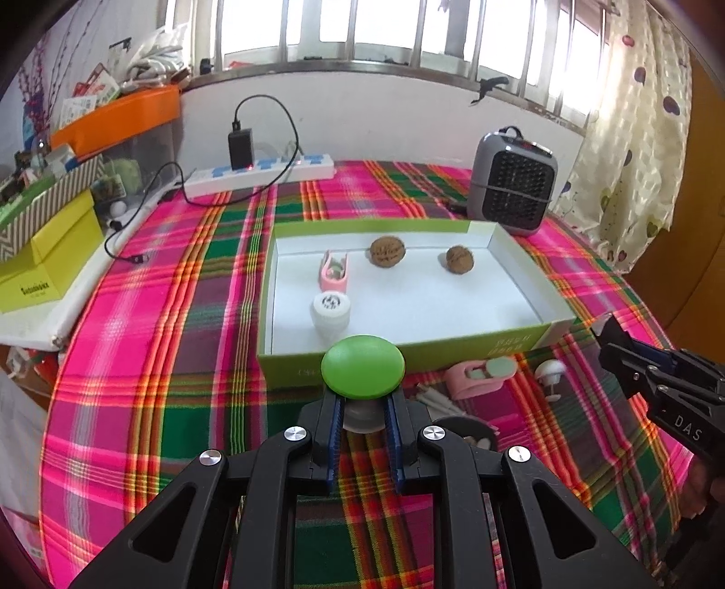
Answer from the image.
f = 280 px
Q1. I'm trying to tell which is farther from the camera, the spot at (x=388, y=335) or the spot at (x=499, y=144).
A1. spot at (x=499, y=144)

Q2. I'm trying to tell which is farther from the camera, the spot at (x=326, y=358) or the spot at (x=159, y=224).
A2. spot at (x=159, y=224)

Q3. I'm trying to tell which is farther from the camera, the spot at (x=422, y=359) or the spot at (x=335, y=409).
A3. spot at (x=422, y=359)

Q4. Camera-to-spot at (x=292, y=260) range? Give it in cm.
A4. 25.5

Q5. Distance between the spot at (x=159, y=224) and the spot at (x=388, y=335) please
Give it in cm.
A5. 35.6

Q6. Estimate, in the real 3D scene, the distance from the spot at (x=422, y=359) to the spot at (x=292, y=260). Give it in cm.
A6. 15.5

